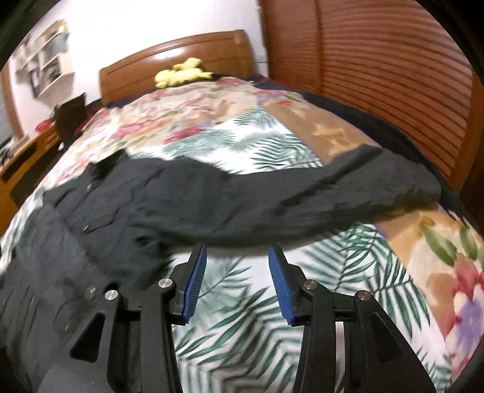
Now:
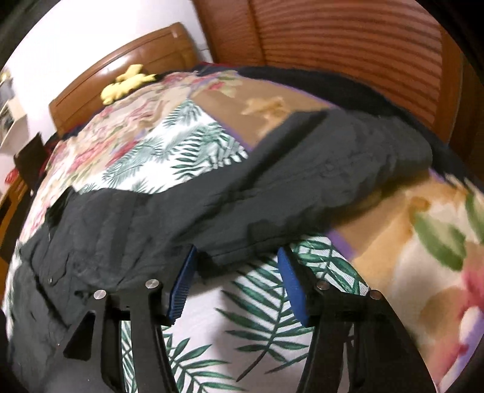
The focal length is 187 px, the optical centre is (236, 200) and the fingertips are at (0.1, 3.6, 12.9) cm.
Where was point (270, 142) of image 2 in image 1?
[346, 160]
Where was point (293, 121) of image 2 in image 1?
[363, 150]
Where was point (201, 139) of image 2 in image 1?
[279, 144]
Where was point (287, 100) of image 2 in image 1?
[347, 133]
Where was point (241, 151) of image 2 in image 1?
[317, 160]
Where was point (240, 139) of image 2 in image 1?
[314, 152]
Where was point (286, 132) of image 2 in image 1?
[358, 156]
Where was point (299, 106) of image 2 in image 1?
[359, 140]
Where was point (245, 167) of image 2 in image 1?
[329, 171]
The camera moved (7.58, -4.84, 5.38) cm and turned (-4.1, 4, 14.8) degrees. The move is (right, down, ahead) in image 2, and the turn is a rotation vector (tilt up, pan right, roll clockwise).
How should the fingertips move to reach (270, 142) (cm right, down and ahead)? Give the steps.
Same point in image 1: (346, 160)
Lens distortion: too large to triangulate
Estimated depth ≈ 14.3 cm
Right of the camera ≈ 2.8 cm
Down from the camera ≈ -4.7 cm
Offset = (right, down, depth) − fingertips = (2.8, -4.7, 14.3) − (0.1, 3.6, 12.9) = (2.7, -8.3, 1.4) cm
If I closed now, would that point be between the fingertips? no
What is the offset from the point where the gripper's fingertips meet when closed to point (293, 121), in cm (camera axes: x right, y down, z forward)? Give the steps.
Same point in image 1: (363, 150)
Lens distortion: too large to triangulate
Estimated depth ≈ 14.4 cm
Right of the camera ≈ 4.9 cm
Down from the camera ≈ -6.8 cm
Offset = (right, down, depth) − fingertips = (4.9, -6.8, 14.4) − (0.1, 3.6, 12.9) = (4.8, -10.4, 1.5) cm
If I closed now, would that point be between the fingertips? no
